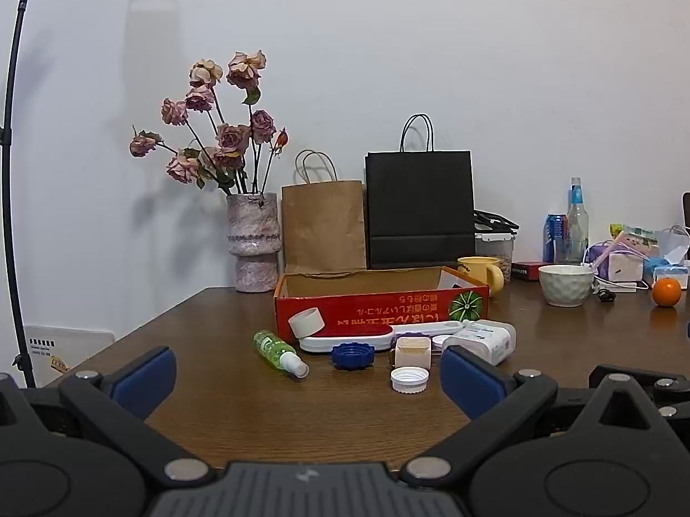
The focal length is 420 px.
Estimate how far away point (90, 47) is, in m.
1.11
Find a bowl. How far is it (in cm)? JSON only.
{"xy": [565, 283], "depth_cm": 66.4}
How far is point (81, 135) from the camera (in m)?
1.14
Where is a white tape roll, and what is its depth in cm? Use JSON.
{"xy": [306, 323], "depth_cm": 55.6}
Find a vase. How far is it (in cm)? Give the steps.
Location: (254, 226)
Edge pixels: (229, 244), (281, 241)
Span in pixels = sqrt((281 - 229)^2 + (244 - 241)^2) = 52 px
True span ≈ 12.9 cm
Distance from the camera = focal length * true span / span in pixels = 420 * 12.9 / 52 = 104.2 cm
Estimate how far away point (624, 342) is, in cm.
45.8
